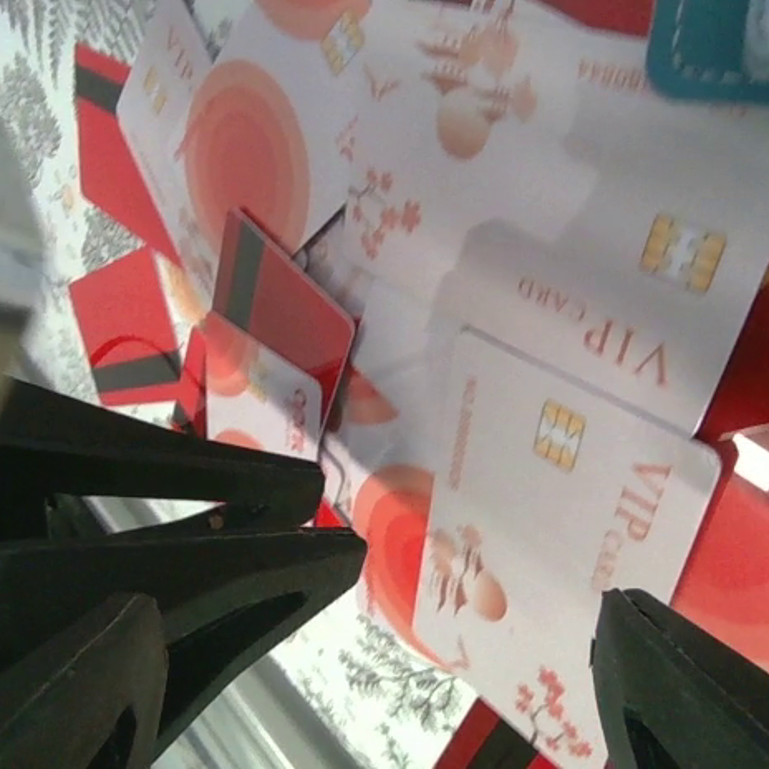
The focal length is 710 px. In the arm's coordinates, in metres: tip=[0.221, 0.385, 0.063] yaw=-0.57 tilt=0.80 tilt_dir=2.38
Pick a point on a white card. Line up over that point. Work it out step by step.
White card: pixel (572, 488)
Where the gripper would land: (594, 503)
Gap right in the image ≈ -0.005 m
Gap up in the image ≈ 0.002 m
Image right, in the arm's axes = (cos(yaw), sin(yaw)) = (cos(-0.57), sin(-0.57)) = (0.842, -0.540)
Image up, in the arm's axes = (-sin(yaw), cos(yaw)) = (0.540, 0.842)
Move = gap right * image right + gap up * image up = -0.005 * (0.842, -0.540) + 0.002 * (0.540, 0.842) = (-0.003, 0.004) m
Goal = tip + move = (0.221, 0.385) + (-0.003, 0.004) = (0.218, 0.389) m
Distance to move = sqrt((-0.003)^2 + 0.004^2) = 0.005 m
Lined up to begin with (within 0.02 m)? 0.005 < 0.02, so yes
